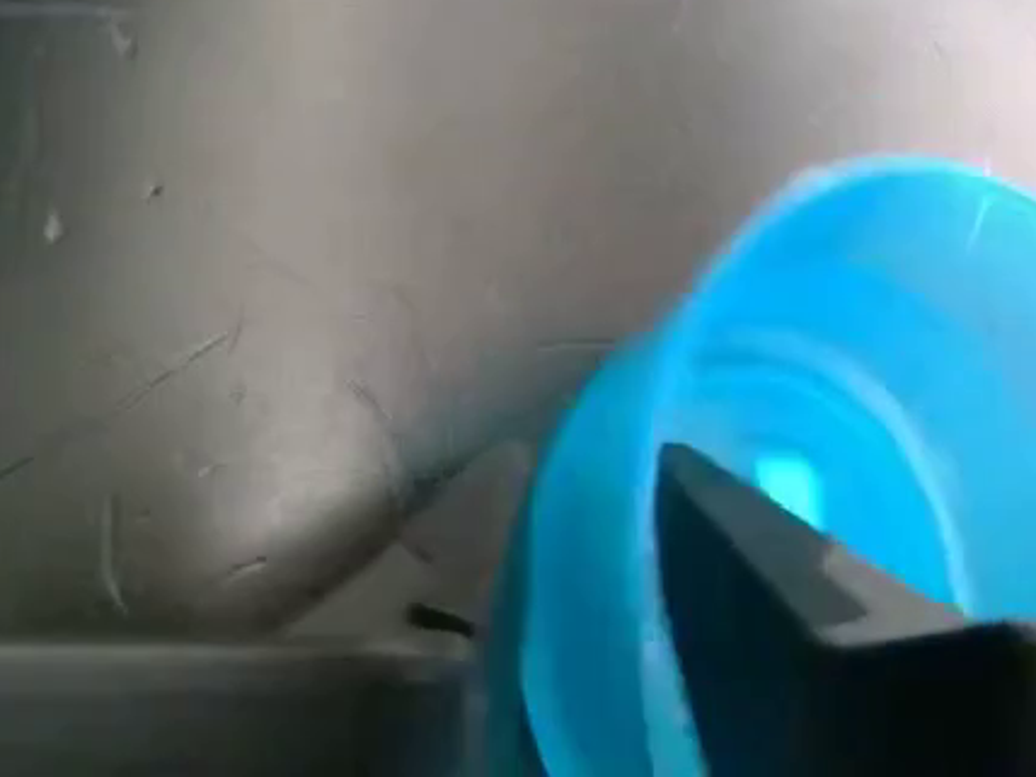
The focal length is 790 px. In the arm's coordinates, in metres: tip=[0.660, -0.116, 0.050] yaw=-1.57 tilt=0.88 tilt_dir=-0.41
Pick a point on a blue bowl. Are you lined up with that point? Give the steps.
Blue bowl: pixel (916, 361)
Spot straight below the gripper: (493, 514)
Offset right in the image ≈ 0.085 m
Offset up in the image ≈ 0.035 m
Image right, in the arm's axes = (cos(yaw), sin(yaw)) = (cos(-1.57), sin(-1.57)) = (0.001, -1.000)
Image up, in the arm's axes = (-sin(yaw), cos(yaw)) = (1.000, 0.001)
Move = offset right × image right + offset up × image up = 0.085 × (0.001, -1.000) + 0.035 × (1.000, 0.001) = (0.035, -0.085) m
Goal = tip + move = (0.660, -0.116) + (0.035, -0.085) = (0.695, -0.201) m
Distance to move = √(0.035² + (-0.085)²) = 0.092 m
Lined up (within 0.02 m)? 0.092 ≥ 0.02, so no
